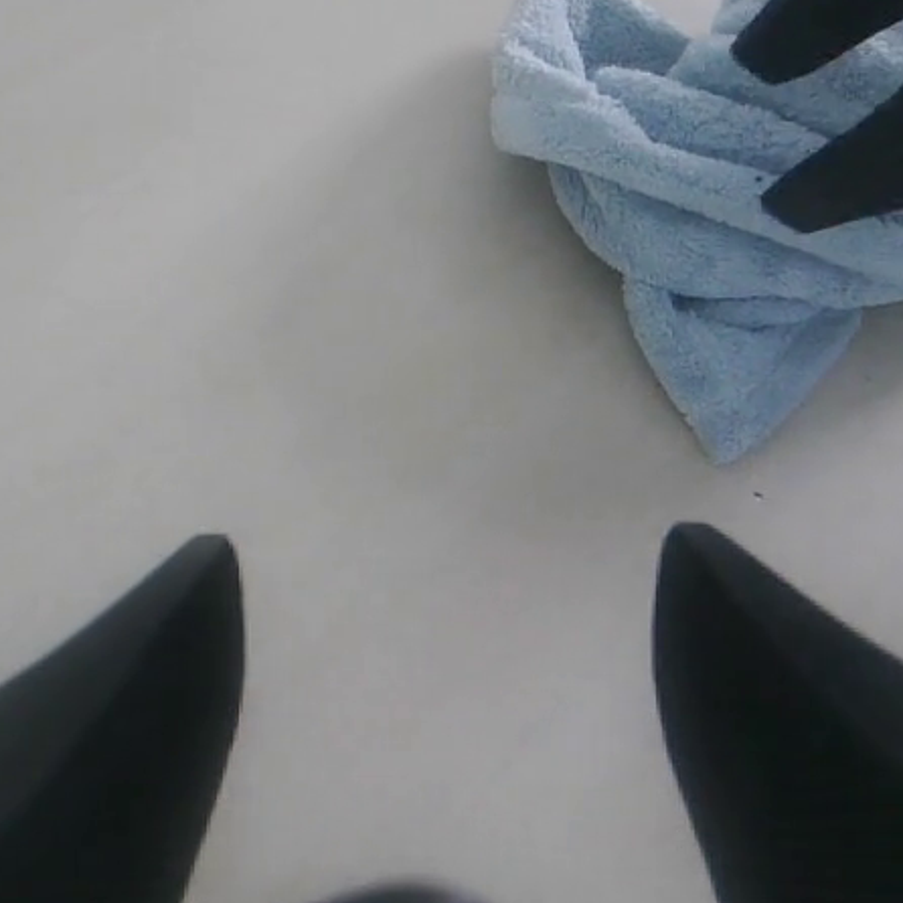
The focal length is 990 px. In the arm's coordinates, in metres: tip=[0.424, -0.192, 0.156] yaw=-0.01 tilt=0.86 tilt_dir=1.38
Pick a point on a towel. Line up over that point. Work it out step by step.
Towel: at (721, 320)
Spot straight below the gripper: (320, 793)
Error right in the image: about 0.130 m
Error up in the image: about 0.156 m
Image right, in the arm's axes = (cos(yaw), sin(yaw)) = (cos(-0.01), sin(-0.01)) = (1.000, -0.010)
Image up, in the arm's axes = (-sin(yaw), cos(yaw)) = (0.010, 1.000)
Move = error right * image right + error up * image up = 0.130 * (1.000, -0.010) + 0.156 * (0.010, 1.000) = (0.132, 0.155) m
New position = tip + move = (0.424, -0.192) + (0.132, 0.155) = (0.556, -0.037) m
Distance to move = sqrt(0.132^2 + 0.155^2) = 0.204 m
Already lined up (within 0.02 m)? 0.204 >= 0.02, so no
